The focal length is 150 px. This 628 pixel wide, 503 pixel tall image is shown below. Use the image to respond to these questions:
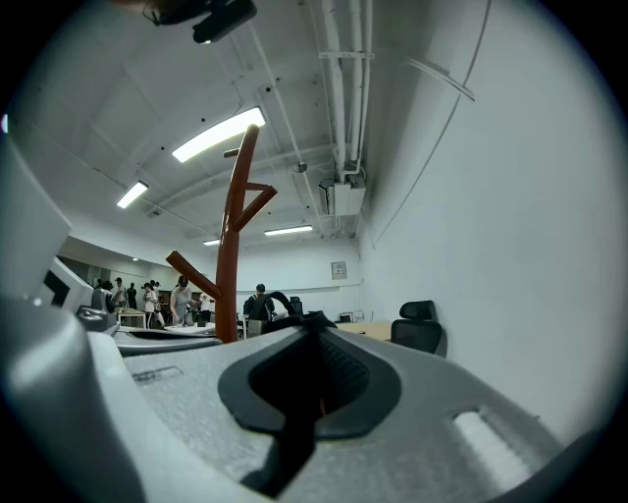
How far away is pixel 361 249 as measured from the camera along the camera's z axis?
4197 mm

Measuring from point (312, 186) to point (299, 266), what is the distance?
8.937ft

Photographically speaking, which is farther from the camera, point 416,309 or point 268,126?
point 268,126

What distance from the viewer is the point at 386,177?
1785mm

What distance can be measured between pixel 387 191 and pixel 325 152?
1274 millimetres

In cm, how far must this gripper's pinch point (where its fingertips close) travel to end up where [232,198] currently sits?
23.7

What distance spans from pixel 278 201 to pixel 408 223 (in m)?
2.95

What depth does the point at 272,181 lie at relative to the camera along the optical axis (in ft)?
9.14

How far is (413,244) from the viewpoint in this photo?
1348 mm

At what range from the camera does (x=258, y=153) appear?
2.19 m

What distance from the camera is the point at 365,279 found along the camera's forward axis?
399.2cm

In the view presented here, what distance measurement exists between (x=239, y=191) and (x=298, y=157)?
6.251 feet

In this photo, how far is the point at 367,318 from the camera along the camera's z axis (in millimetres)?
3860

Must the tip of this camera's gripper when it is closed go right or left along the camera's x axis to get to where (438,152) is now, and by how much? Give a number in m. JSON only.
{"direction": "right", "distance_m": 0.861}

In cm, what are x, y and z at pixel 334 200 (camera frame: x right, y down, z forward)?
(32.9, -96.4, 265.5)

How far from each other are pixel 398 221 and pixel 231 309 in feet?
6.18

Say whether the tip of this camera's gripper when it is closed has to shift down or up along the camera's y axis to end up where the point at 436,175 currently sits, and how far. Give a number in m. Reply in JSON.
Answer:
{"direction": "up", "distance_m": 0.622}

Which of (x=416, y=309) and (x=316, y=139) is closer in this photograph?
(x=416, y=309)

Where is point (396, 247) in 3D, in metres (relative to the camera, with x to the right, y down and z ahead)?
(1.045, -0.074, 1.786)

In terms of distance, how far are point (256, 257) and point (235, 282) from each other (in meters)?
5.30

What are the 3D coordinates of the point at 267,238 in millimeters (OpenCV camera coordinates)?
(-1700, -505, 4980)

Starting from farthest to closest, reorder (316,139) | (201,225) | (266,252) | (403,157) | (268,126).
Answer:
(266,252) → (201,225) → (316,139) → (268,126) → (403,157)

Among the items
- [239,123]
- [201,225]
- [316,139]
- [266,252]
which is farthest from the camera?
[266,252]

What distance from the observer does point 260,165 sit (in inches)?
93.37

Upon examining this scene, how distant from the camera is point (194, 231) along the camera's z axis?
4060mm

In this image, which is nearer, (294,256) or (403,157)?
(403,157)

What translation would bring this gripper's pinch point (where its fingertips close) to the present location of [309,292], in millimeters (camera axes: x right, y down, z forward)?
(-214, 1232, 4613)
